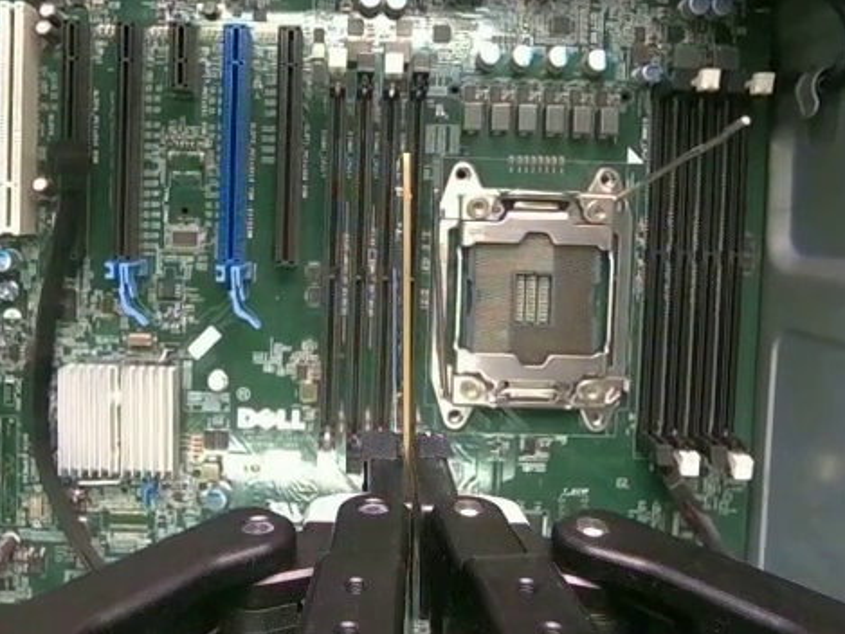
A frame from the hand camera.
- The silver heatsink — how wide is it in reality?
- The physical width of the silver heatsink comes out to 4.5 cm.
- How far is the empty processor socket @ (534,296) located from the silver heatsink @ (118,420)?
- The distance of the empty processor socket from the silver heatsink is about 16.7 cm.
